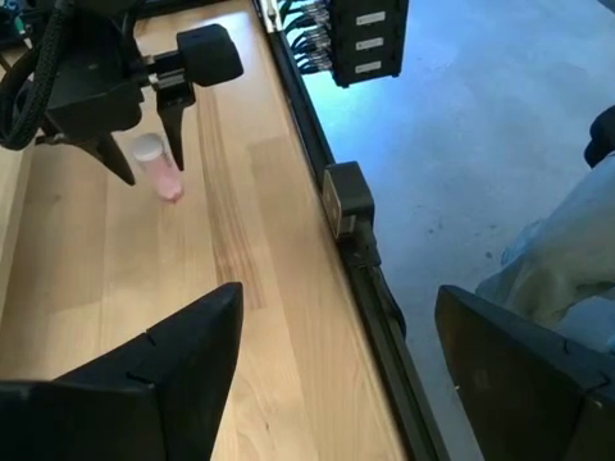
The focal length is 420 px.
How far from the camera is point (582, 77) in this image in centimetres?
162.5

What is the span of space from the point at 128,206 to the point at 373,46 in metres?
0.48

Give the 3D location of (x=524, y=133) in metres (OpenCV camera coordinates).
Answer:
(0.771, -0.344, 1.474)

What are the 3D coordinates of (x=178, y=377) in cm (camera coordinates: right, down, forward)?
(-2.0, 2.3, 6.5)

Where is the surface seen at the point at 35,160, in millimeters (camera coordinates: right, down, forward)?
(-287, -74, 431)

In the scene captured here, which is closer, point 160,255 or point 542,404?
point 542,404

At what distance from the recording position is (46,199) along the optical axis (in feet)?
1.31

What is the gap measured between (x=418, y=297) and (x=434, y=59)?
1117 mm

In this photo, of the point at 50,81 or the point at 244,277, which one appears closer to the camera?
the point at 50,81

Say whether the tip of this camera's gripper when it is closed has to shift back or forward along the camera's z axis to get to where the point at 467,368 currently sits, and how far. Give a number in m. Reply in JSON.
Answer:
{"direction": "back", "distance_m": 0.020}

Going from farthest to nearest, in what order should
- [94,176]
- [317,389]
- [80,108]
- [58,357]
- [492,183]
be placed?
[492,183], [94,176], [58,357], [317,389], [80,108]

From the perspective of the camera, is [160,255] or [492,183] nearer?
[160,255]

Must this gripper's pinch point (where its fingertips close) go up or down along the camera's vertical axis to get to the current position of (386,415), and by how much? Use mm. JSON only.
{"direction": "down", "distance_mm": 99}

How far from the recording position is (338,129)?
1556mm

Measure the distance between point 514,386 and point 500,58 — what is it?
197.9cm

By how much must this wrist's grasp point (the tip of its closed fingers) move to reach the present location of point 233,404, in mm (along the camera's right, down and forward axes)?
(-59, 96, 166)

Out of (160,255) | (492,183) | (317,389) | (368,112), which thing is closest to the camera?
(317,389)

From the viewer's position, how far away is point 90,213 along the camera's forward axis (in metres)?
0.38

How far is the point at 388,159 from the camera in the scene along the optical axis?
1457 mm

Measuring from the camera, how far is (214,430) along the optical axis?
0.08 m

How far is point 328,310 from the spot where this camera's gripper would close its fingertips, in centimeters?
20.4

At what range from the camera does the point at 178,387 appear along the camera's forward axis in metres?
0.07

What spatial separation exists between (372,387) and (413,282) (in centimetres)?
94.8

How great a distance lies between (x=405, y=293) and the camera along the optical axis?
1167mm

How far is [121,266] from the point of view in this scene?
13.63 inches

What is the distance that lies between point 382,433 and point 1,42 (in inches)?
25.63

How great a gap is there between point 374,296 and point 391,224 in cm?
101.7
